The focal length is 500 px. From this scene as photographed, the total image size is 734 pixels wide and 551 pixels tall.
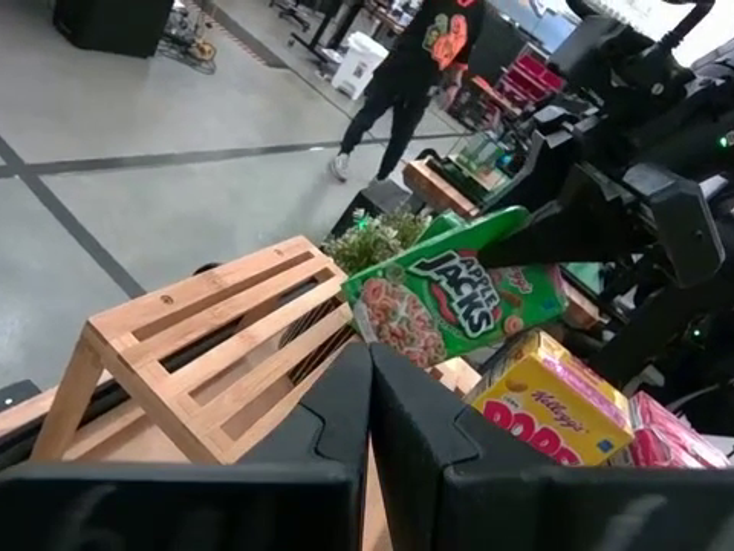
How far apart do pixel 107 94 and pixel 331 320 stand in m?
2.729

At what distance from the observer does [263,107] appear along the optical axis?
12.066ft

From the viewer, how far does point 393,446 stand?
0.081 meters

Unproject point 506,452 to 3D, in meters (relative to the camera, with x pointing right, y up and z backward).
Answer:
(0.017, -0.022, -0.062)

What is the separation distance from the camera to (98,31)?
9.013 ft

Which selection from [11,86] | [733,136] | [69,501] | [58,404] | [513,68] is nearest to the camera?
[69,501]

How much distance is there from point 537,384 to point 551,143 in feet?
0.515

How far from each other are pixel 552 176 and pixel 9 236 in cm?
176.6

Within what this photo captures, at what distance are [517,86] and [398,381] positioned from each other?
5886 millimetres

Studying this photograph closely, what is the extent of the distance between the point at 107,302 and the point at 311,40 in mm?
4865

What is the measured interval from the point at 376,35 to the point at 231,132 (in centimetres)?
291.9

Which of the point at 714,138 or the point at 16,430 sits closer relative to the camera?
the point at 714,138

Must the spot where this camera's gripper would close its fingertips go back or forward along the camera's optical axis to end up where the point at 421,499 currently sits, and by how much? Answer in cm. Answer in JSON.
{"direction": "back", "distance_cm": 4.2}

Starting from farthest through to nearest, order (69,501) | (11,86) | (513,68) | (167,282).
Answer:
1. (513,68)
2. (11,86)
3. (167,282)
4. (69,501)

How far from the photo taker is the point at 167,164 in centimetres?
239.2

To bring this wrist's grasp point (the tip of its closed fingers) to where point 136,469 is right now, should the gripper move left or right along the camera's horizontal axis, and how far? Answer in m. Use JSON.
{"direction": "left", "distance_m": 0.017}

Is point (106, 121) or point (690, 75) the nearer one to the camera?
point (690, 75)

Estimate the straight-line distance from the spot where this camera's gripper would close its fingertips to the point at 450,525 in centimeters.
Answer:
5.3

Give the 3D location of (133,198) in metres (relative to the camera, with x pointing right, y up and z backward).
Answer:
(-1.002, 0.332, -2.049)

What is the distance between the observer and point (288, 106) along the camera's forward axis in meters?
4.028

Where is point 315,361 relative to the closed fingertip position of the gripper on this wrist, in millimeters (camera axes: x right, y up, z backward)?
(-41, -46, -265)

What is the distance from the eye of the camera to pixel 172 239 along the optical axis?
200.4 centimetres

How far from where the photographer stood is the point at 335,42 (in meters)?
5.349

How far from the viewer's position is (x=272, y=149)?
3.261 m

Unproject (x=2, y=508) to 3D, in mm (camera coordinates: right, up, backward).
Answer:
(-26, -17, -33)

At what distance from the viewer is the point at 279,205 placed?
2745 millimetres

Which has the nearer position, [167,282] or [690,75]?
[690,75]
